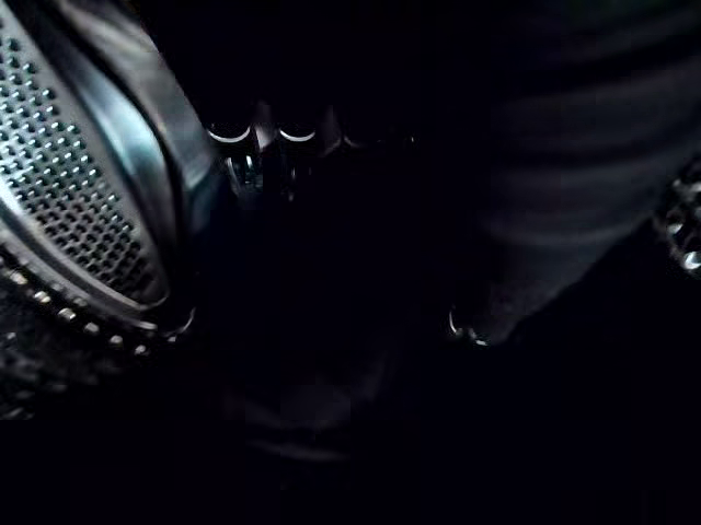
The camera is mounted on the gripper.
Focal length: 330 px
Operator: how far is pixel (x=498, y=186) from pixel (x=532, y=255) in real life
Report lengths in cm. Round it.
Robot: Looks like 2 cm.
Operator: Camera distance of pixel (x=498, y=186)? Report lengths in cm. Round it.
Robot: The depth is 6 cm.
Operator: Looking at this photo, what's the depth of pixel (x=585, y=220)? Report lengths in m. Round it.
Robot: Approximately 0.06 m.
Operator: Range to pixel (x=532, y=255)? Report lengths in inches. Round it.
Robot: 3 in, roughly.
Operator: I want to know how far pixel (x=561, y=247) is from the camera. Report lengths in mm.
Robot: Its depth is about 66 mm.
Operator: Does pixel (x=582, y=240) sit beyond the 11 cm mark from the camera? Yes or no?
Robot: no
